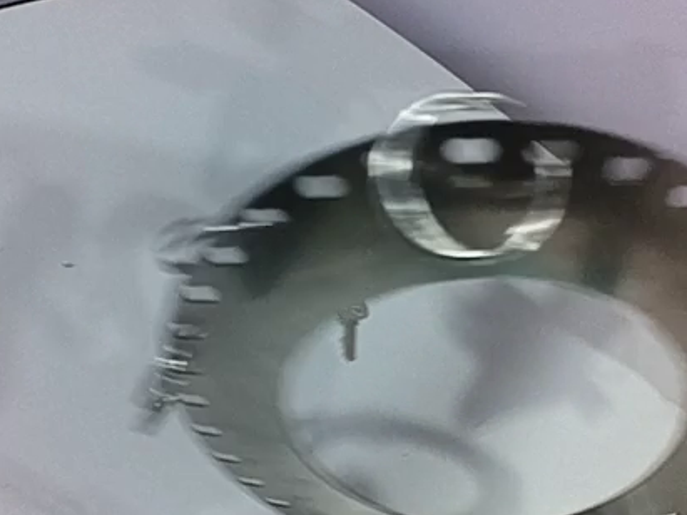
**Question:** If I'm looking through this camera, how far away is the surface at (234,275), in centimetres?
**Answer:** 9.3 centimetres.

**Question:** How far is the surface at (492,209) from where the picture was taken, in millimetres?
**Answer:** 79 millimetres.

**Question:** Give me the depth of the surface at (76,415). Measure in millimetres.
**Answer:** 246 millimetres.

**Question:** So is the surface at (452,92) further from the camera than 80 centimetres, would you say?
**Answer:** No.

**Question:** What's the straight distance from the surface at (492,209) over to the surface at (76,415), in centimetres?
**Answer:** 23.8 centimetres.

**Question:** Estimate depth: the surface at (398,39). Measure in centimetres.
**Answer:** 68.2 centimetres.

